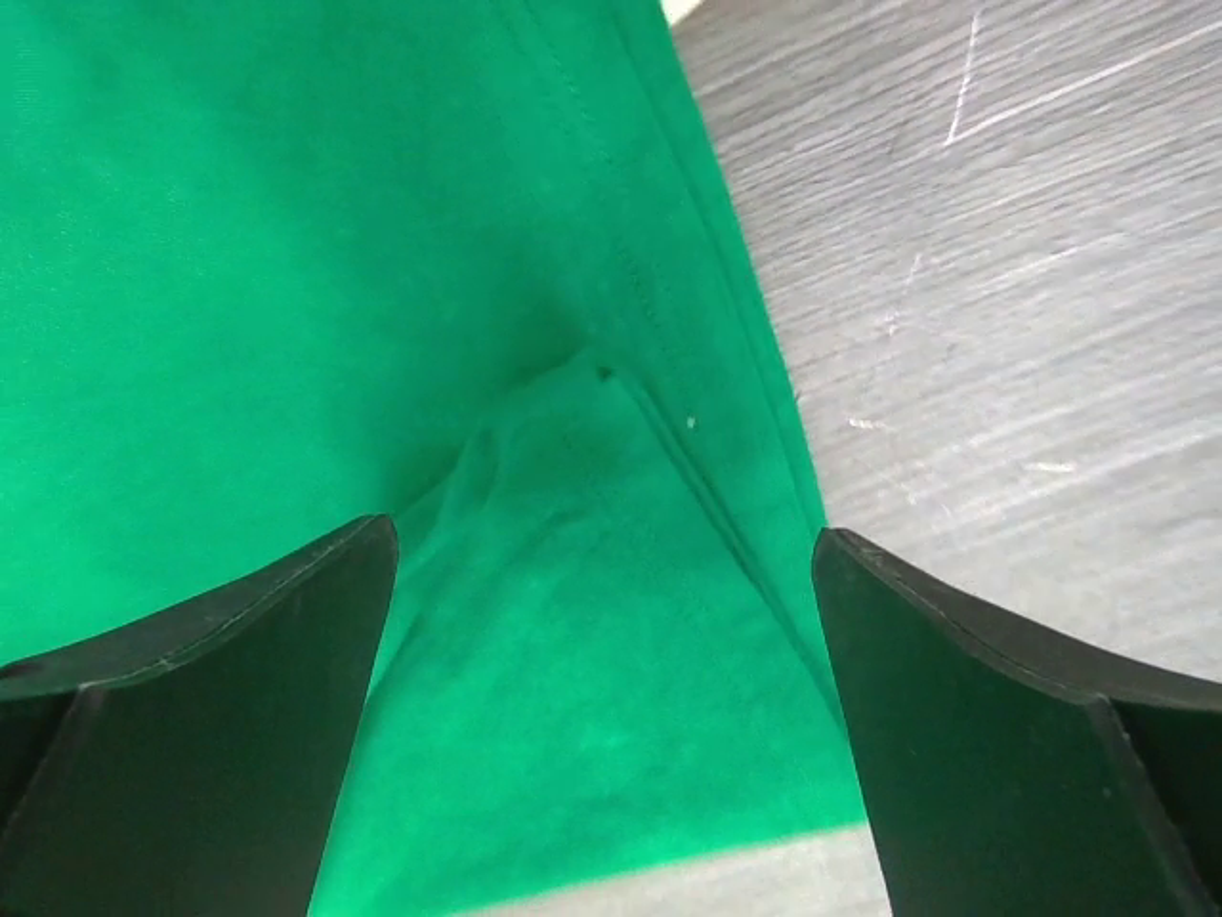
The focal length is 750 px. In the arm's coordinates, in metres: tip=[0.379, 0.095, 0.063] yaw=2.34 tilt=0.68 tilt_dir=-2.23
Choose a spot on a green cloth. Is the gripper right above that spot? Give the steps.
Green cloth: pixel (346, 258)
Where the gripper would land: (623, 489)
Offset right in the image ≈ -0.071 m
Offset up in the image ≈ 0.058 m
Image right, in the arm's axes = (cos(yaw), sin(yaw)) = (cos(2.34), sin(2.34)) = (-0.696, 0.718)
Image up, in the arm's axes = (-sin(yaw), cos(yaw)) = (-0.718, -0.696)
Move = offset right · image right + offset up · image up = -0.071 · (-0.696, 0.718) + 0.058 · (-0.718, -0.696) = (0.008, -0.091) m
New position = tip + move = (0.379, 0.095) + (0.008, -0.091) = (0.387, 0.004) m
Distance to move = √(0.008² + (-0.091)²) = 0.091 m
Lined up (within 0.02 m)? 0.091 ≥ 0.02, so no
